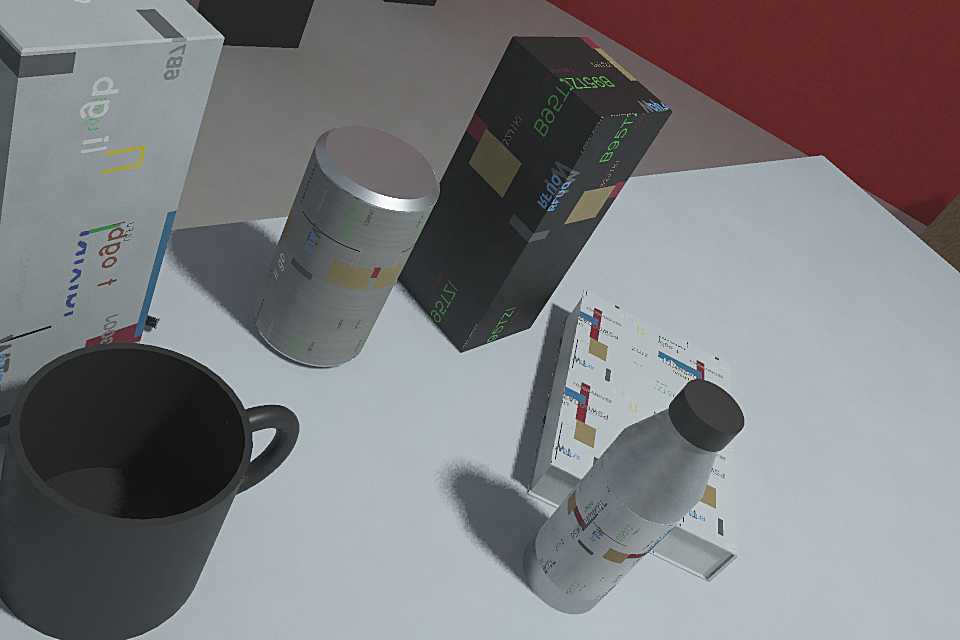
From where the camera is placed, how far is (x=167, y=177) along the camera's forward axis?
34.3 centimetres

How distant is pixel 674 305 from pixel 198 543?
1.551ft

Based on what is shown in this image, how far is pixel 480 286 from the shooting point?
53.4 centimetres

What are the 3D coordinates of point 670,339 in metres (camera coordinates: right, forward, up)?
(0.132, 0.619, -0.014)

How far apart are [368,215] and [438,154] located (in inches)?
71.57

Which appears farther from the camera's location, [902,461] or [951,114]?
[951,114]

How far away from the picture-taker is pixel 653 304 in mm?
699

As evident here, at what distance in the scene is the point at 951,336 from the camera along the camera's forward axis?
90.2cm

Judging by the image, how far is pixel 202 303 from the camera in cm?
49.5

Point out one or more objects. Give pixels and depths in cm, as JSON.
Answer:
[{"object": "mug", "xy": [127, 465], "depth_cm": 39.6}, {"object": "bottle", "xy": [630, 498], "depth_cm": 39.8}]

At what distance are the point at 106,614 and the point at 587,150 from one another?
30.9cm

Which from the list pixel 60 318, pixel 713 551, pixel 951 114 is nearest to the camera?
pixel 60 318

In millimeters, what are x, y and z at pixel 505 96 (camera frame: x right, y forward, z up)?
(14, 490, 123)

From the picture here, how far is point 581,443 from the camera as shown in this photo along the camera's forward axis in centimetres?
50.3

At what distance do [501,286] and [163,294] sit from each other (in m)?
0.19

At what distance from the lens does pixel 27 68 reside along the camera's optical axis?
0.26 m

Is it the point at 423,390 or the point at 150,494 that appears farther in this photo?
the point at 423,390

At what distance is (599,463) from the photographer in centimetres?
41.8
